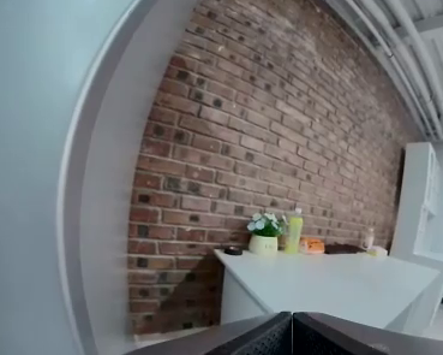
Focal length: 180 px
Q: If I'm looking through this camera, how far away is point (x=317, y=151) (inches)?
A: I'd estimate 36.7 inches.
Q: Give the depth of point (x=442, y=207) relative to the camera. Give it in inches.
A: 49.6 inches, roughly.
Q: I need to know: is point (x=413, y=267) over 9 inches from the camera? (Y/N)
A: Y
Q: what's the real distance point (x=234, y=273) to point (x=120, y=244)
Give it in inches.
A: Somewhere around 12.7 inches.
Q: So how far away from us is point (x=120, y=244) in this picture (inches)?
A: Close to 18.4 inches.
